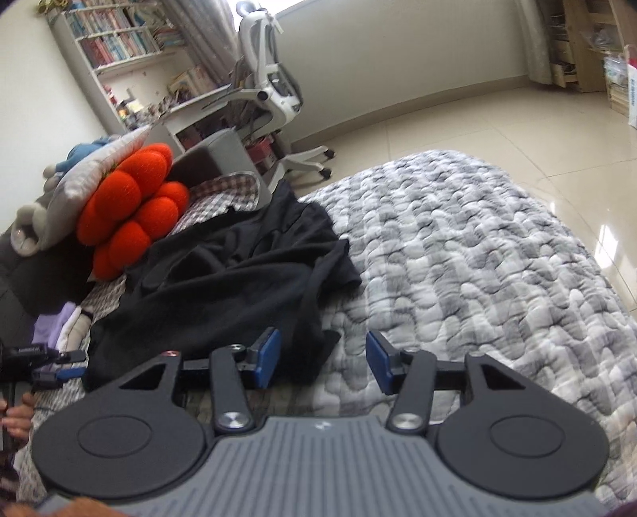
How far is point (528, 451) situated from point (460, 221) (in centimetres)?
21.9

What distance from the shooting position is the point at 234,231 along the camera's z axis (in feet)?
1.331

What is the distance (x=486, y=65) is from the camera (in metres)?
1.514

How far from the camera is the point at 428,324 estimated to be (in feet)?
0.562

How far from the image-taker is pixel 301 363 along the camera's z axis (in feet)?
0.545

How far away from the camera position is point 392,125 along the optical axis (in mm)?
1810

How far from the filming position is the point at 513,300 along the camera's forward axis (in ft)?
0.503

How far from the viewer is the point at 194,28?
149.3 centimetres

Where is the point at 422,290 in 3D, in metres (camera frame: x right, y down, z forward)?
(0.070, 0.019, 0.193)

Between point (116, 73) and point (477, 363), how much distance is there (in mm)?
2095

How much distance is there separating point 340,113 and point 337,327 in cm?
218.2

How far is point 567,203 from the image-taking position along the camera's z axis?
660 millimetres

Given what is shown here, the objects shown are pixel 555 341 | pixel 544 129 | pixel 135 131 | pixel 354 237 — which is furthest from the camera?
pixel 544 129

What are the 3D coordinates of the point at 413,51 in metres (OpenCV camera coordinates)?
(0.653, -1.482, 1.603)

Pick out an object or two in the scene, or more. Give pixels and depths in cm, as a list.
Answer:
- orange puffy cushion [135, 211]: 66.0 cm
- office chair [275, 88]: 127.5 cm
- quilt [478, 259]: 19.2 cm

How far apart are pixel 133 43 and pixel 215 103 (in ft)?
2.955

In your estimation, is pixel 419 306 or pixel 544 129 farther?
pixel 544 129

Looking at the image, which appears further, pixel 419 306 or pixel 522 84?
pixel 522 84
